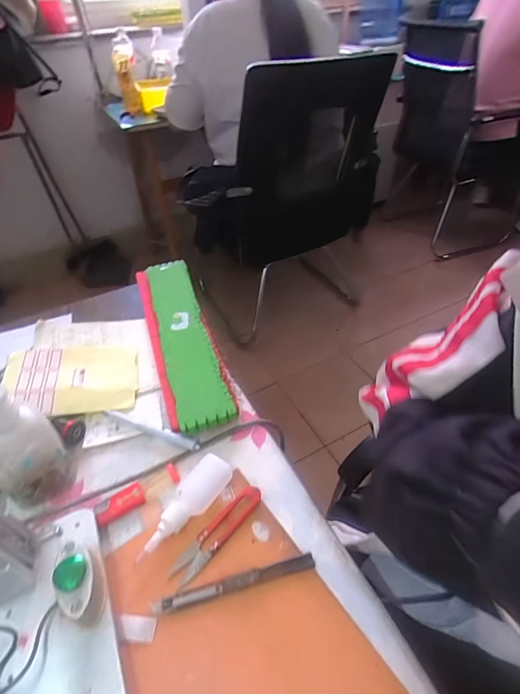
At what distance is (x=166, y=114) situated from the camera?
1.135 metres

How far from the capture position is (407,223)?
2146 mm

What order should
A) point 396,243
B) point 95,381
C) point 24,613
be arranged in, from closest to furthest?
point 24,613 → point 95,381 → point 396,243

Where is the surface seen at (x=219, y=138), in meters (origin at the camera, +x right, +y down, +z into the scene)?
(-0.122, -0.623, 1.119)

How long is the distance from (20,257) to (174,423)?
74.25 inches

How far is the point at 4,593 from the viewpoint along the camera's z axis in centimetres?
30.1

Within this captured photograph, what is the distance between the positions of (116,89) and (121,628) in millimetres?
1807

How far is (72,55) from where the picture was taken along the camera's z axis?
1.284 m

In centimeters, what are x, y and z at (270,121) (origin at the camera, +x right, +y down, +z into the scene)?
(2.8, -61.0, 101.2)

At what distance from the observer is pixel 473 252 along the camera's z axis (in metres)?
1.757

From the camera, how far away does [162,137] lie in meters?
1.239

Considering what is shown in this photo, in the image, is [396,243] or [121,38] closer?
[121,38]

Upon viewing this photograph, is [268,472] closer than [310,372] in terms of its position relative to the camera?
Yes

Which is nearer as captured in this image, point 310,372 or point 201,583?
point 201,583

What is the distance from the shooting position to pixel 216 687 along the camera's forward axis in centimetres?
26.7

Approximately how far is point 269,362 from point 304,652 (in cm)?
121.1

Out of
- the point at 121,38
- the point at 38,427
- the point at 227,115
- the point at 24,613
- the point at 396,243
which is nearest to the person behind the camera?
the point at 24,613

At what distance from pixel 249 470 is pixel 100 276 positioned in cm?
180.3

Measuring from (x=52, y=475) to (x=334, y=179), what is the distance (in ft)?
3.946

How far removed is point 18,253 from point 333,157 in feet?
5.211

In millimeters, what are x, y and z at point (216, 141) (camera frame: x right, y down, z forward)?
(-133, -622, 1133)

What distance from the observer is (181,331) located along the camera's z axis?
52.2cm

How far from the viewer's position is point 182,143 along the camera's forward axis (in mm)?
1270
